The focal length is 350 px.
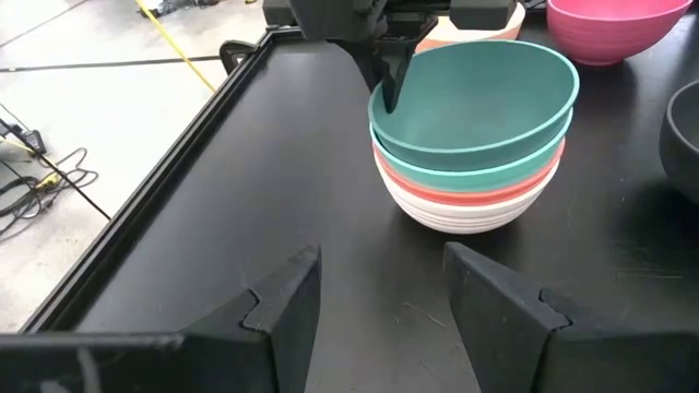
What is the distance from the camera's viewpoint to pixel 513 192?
0.242m

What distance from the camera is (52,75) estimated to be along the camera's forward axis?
307.4cm

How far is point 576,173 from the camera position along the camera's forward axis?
1.146 ft

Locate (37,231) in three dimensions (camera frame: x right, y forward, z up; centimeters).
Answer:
(-157.7, 175.2, -16.1)

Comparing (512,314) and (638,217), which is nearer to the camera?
(512,314)

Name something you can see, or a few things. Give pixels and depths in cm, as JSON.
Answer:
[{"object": "dark green bowl", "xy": [480, 93], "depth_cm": 32.7}]

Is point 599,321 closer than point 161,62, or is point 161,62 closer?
point 599,321

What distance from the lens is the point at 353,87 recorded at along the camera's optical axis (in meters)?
0.529

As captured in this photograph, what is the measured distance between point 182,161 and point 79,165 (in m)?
2.126

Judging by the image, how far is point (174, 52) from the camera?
2988 mm

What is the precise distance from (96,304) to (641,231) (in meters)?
0.503

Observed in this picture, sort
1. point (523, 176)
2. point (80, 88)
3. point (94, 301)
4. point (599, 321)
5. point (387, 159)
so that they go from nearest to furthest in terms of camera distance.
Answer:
point (599, 321) → point (523, 176) → point (387, 159) → point (94, 301) → point (80, 88)

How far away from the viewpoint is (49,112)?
2607mm

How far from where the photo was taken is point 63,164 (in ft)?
6.926

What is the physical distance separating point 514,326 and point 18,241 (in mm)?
2369

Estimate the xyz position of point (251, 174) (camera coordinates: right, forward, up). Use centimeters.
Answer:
(-12.4, 43.7, 3.2)

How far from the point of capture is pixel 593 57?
1.446ft

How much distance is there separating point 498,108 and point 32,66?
4.531 metres
